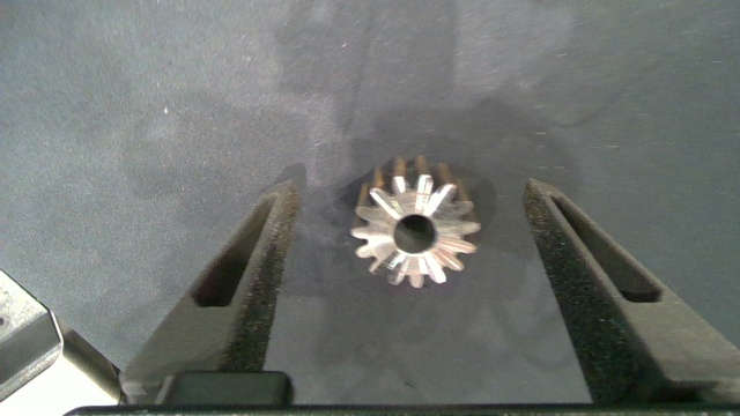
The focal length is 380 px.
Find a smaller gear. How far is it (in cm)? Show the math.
Pixel: (413, 235)
Edges: (357, 209), (471, 234)
Size in the image = √((471 - 357)² + (234 - 209)²) = 117 px
Physical size ≈ 3.8 cm
Depth = focal length · physical size / size in the image = 380 · 3.8 / 117 = 12.3 cm
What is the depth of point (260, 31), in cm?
12.6
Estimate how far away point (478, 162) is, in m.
0.140
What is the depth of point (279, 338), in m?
0.177
